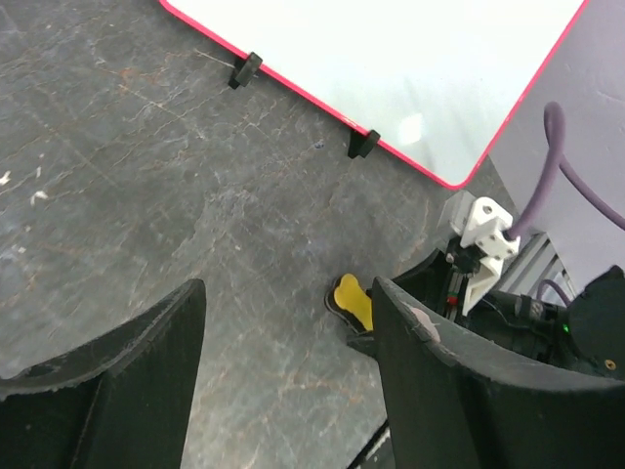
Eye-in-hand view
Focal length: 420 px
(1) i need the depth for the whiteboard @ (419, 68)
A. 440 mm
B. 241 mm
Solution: A. 440 mm
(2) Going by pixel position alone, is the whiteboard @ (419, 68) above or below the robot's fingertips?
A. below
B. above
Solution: B. above
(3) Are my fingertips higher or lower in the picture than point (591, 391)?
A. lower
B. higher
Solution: B. higher
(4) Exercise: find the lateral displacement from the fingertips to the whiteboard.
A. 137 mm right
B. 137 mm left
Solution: A. 137 mm right
